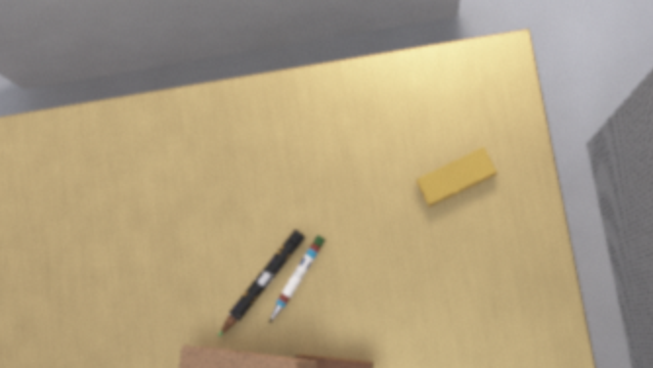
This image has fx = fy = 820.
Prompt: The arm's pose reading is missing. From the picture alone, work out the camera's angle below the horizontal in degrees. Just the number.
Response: 78

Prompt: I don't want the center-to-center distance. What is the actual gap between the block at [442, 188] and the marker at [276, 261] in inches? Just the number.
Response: 4.8

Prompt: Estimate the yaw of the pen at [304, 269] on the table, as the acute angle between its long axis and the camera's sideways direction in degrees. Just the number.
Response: 58

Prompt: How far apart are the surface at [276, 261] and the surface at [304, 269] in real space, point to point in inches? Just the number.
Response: 1.1

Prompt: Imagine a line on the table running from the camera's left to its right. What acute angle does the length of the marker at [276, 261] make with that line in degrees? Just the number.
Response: 51

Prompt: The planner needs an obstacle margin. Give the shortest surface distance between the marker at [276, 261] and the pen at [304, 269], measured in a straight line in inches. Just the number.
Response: 0.3

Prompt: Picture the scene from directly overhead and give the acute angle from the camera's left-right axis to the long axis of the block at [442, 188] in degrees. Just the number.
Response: 25

